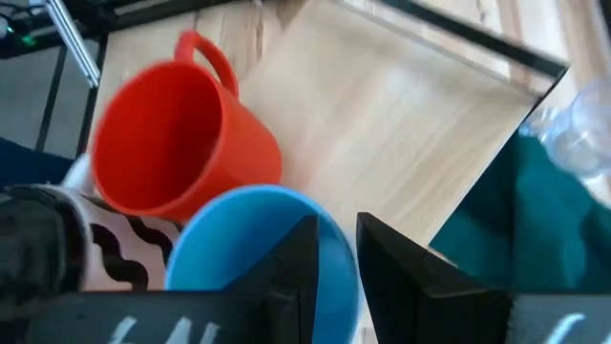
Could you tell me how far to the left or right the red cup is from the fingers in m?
Left: 0.096 metres.

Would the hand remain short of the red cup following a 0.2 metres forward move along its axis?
No.

